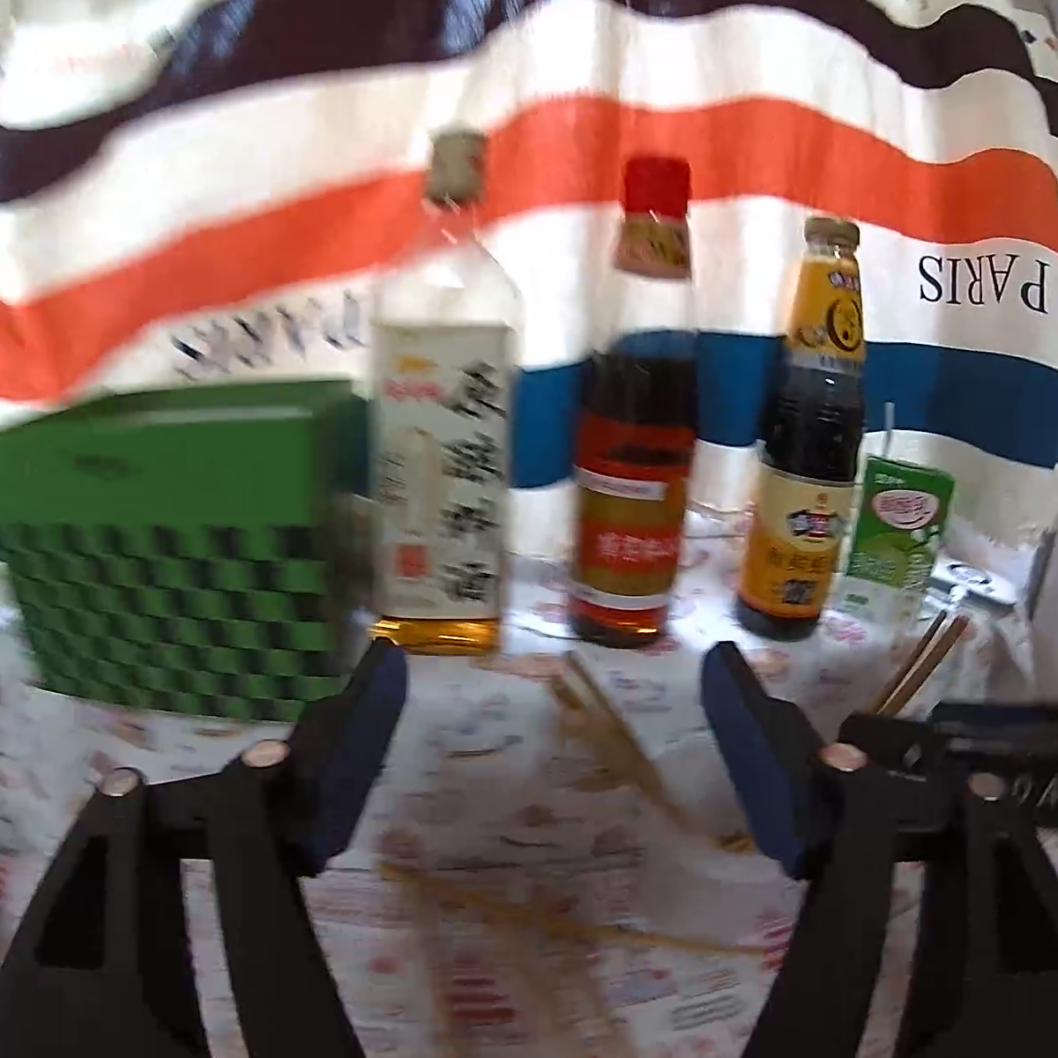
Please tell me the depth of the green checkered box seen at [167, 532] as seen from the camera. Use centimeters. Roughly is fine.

Maybe 17 centimeters.

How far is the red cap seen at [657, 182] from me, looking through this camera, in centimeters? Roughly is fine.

Maybe 23 centimeters.

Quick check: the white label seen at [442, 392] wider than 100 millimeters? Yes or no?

no

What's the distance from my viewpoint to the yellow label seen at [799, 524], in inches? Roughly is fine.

It's about 11 inches away.

